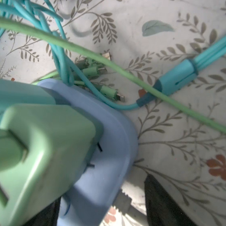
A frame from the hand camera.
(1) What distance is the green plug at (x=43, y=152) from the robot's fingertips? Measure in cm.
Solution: My estimate: 6.6 cm.
